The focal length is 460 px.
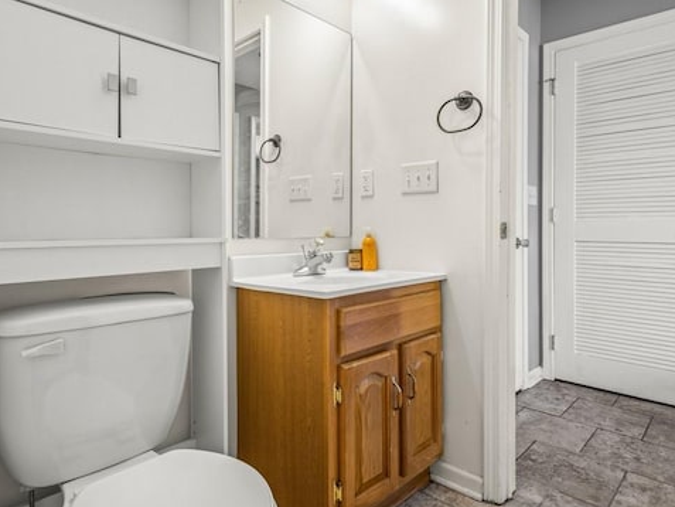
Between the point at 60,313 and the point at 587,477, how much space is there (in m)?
1.95

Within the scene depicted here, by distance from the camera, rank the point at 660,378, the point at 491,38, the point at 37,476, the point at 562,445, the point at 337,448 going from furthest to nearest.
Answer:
the point at 660,378, the point at 562,445, the point at 491,38, the point at 337,448, the point at 37,476

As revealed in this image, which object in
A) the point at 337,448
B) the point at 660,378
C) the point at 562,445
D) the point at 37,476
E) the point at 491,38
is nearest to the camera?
the point at 37,476

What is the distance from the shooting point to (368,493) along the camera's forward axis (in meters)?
1.44

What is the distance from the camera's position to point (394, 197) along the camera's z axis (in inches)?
75.8

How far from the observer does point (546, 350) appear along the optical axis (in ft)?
10.0

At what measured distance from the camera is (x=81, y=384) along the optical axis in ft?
3.77

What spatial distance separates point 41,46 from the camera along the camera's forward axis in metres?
1.07

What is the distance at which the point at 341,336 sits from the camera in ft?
4.41

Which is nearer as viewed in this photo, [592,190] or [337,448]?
[337,448]

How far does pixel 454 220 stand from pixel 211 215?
88 centimetres

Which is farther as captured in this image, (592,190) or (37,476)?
(592,190)

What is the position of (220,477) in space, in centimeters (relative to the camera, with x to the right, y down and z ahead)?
(-26, 50, 105)

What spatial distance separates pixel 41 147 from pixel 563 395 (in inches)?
113

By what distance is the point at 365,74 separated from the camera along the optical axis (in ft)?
6.64

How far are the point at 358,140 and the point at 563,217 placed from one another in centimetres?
164

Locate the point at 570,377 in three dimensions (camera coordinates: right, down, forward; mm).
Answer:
(1492, 790, 2988)

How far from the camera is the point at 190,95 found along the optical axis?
1.34 metres

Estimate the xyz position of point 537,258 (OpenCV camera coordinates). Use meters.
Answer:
(1.30, 0.03, 3.03)

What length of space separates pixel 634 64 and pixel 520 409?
2.08 m

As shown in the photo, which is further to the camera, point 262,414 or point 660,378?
point 660,378

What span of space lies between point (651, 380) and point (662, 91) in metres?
1.63

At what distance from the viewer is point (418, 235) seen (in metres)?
1.85
